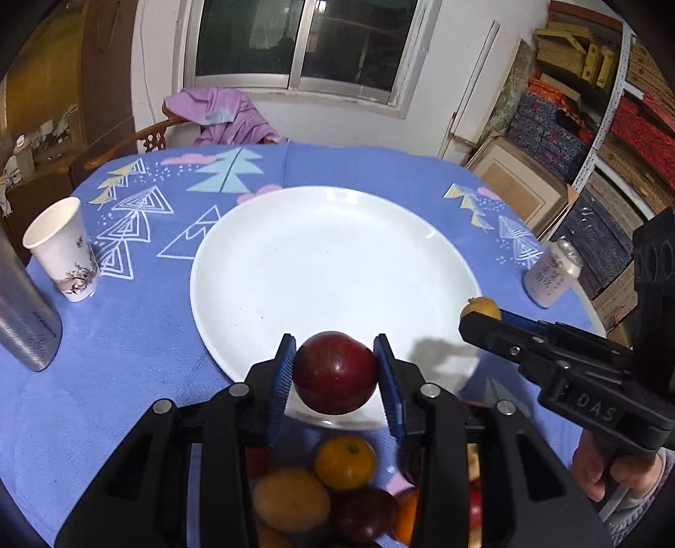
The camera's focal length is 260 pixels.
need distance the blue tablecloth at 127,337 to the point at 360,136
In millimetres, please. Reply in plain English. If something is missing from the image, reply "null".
About 1309 millimeters, straight-line.
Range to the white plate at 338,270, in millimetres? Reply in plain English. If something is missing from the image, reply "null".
Approximately 248 millimeters.
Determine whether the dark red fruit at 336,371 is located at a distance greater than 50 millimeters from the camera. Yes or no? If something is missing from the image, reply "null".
yes
